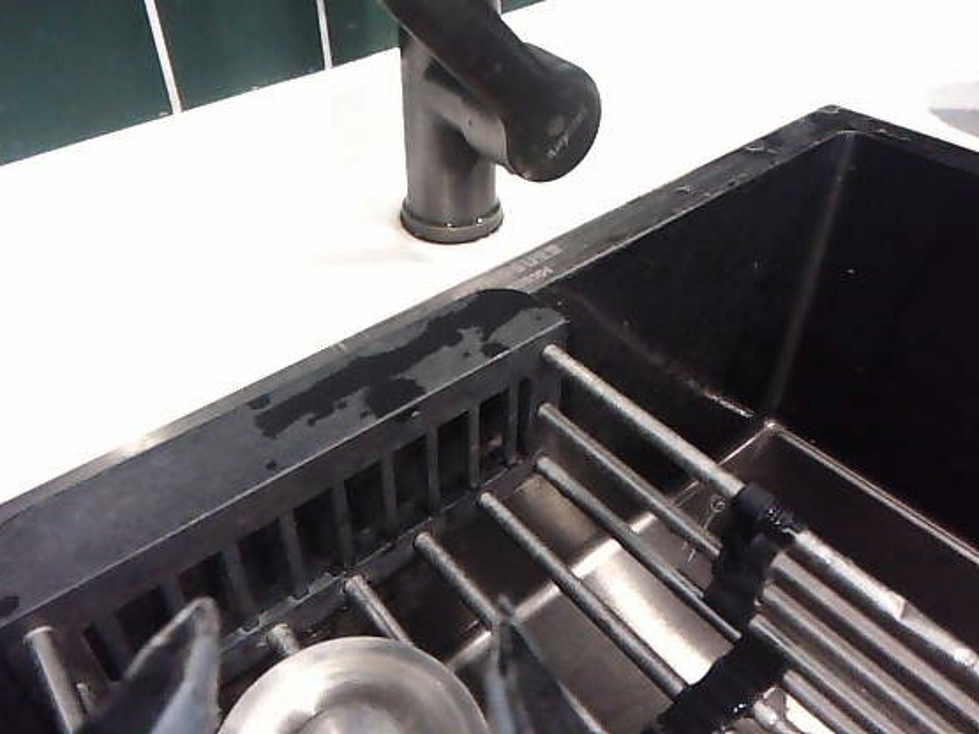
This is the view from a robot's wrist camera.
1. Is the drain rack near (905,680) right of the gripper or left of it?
Right.
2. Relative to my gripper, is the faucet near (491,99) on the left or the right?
Right.
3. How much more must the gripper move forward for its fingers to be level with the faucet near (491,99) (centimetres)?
20.7cm.
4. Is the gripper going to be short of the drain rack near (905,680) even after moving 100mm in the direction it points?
Nope.
